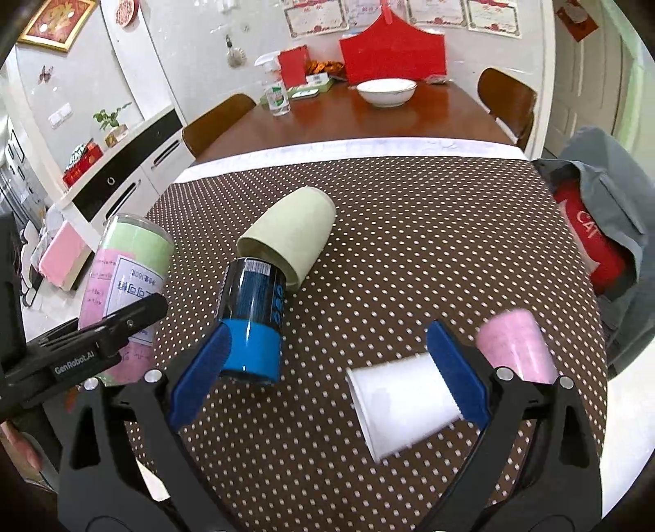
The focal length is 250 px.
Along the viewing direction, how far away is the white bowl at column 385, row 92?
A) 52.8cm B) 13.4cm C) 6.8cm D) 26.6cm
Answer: A)
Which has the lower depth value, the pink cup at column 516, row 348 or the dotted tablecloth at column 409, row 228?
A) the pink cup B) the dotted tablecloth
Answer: A)
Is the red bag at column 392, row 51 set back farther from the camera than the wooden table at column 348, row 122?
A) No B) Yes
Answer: B)
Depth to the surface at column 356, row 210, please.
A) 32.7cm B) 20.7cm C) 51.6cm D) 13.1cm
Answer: A)
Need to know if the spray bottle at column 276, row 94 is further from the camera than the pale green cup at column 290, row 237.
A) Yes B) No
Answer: A)
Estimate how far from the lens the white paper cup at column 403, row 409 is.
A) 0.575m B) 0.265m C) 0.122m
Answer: C)
